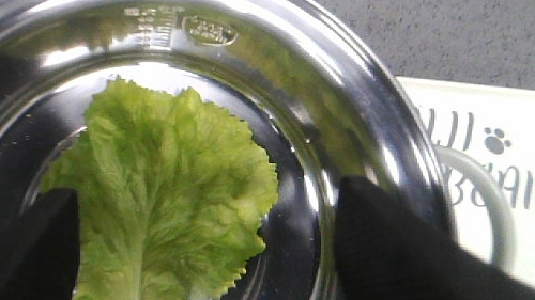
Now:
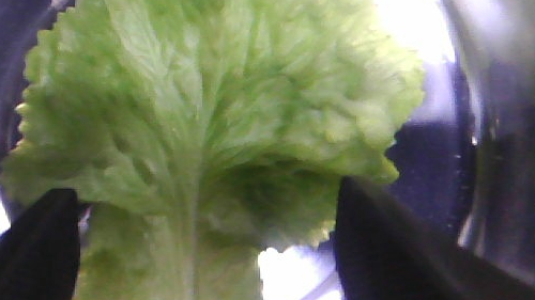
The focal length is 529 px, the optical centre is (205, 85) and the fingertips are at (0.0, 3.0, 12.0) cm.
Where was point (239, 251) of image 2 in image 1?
out of view
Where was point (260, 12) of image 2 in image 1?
[182, 148]
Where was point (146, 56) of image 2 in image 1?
[113, 174]
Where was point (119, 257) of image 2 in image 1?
out of view
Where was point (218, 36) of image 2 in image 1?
[157, 162]
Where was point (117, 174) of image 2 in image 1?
[93, 246]
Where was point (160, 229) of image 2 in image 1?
[119, 282]
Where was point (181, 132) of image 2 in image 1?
[133, 220]
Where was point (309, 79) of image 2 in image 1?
[211, 187]
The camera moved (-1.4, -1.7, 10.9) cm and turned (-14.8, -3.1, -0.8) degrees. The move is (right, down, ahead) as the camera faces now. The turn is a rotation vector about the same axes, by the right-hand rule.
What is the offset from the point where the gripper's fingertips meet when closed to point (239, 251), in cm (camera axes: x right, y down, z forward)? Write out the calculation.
Match in image 1: out of view, so can't triangulate
Depth by eye ≈ 15.4 cm
Right of the camera = (x − centre x) × depth / focal length = (239 − 205) × 15.4 / 529 = 1.0 cm
Down from the camera = (y − centre y) × depth / focal length = (251 − 85) × 15.4 / 529 = 4.8 cm
From the fingertips = (right, down, depth) − fingertips = (1.0, 4.8, 15.4) − (0.0, 3.0, 12.0) = (1.0, 1.8, 3.4) cm
Is that point where the fingertips would close? no
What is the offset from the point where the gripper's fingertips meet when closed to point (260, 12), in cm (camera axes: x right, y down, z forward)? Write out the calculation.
Match in image 1: (182, 148)
Lens distortion: small
Corrected for the turn = (182, 148) rotated by (14.8, 3.1, 0.8) degrees = (211, 10)
Parallax in x = 211 − 260 = -49 px
Pixels from centre = 211 − 205 = 6 px
Depth = (focal length × move right − pixels from centre × move ahead) / parallax = (529 × (-1.4) − 6 × 10.9) / (-49) = (-740.6 − 65.4) / (-49) = -806 / (-49) = 16.4 cm
Right of the camera = (x − centre x) × depth / focal length = (260 − 205) × 16.4 / 529 = 1.7 cm
Down from the camera = (y − centre y) × depth / focal length = (12 − 85) × 16.4 / 529 = -2.3 cm
From the fingertips = (right, down, depth) − fingertips = (1.7, -2.3, 16.4) − (0.0, 3.0, 12.0) = (1.7, -5.3, 4.4) cm
Is that point where the fingertips would close? no
